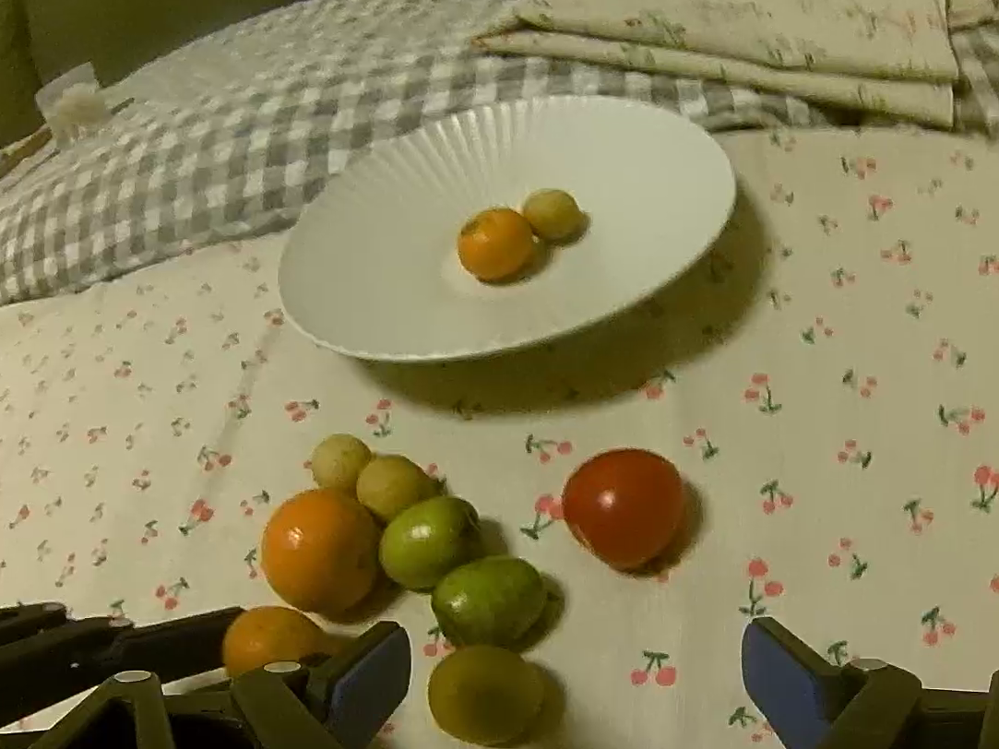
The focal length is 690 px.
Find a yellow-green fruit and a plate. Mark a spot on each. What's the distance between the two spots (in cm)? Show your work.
Yellow-green fruit: pixel (486, 694), depth: about 17.8 cm
Plate: pixel (394, 217), depth: about 33.2 cm
Gap in the image plane: about 20.3 cm
Depth gap = 33.2 - 17.8 = 15.4 cm
Straight-line distance = sqrt(gap in the image plane^2 + depth gap^2) = sqrt(20.3^2 + 15.4^2) = 25.5 cm
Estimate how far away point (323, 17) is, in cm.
59.4
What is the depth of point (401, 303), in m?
0.296
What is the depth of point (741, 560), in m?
0.211
